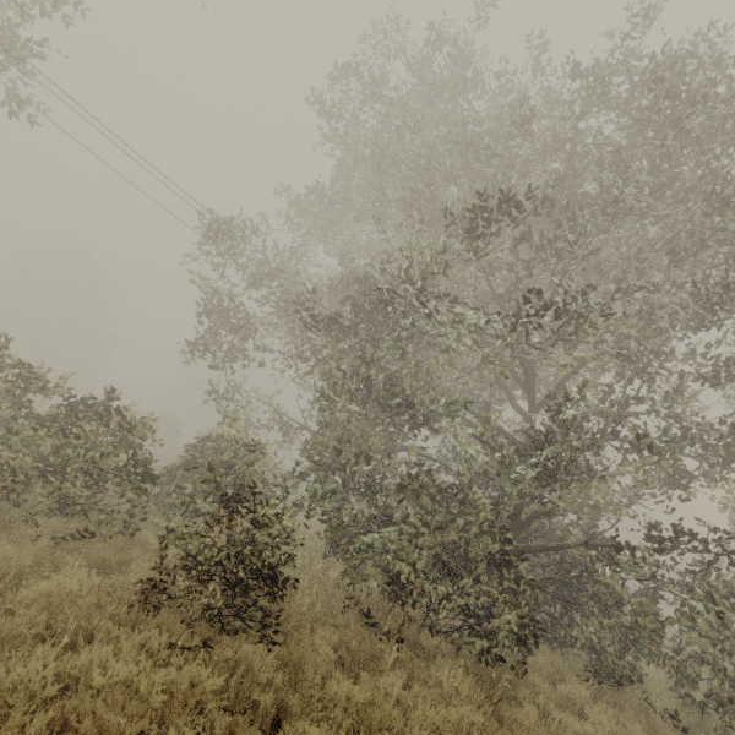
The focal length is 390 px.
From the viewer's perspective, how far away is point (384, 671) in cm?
598

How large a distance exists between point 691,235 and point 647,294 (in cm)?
174

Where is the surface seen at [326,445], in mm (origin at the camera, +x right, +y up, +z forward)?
(-985, -1859, 9263)

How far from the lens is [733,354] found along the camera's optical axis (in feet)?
21.9

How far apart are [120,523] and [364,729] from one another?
788 centimetres

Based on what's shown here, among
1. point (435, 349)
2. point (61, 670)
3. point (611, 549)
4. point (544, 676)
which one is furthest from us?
point (435, 349)

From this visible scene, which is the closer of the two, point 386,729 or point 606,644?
point 386,729

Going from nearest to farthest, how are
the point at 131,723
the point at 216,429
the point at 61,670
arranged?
the point at 131,723
the point at 61,670
the point at 216,429

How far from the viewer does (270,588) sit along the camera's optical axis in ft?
17.9

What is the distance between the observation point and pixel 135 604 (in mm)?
5303

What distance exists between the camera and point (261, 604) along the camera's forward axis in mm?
5526

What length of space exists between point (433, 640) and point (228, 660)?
13.5 ft

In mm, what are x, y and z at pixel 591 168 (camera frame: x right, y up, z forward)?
(4593, 4087, 8243)

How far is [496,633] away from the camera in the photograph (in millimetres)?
7218

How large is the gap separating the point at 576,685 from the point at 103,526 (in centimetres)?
1005

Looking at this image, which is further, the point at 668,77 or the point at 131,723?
the point at 668,77

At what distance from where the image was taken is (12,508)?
287 inches

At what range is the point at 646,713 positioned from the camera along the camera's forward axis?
7.19m

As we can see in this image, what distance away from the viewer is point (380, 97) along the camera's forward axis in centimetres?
1045

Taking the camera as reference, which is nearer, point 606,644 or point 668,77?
point 668,77

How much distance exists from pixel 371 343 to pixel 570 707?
764 centimetres

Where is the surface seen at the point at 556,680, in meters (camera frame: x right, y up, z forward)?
(4.02, -6.66, 8.22)
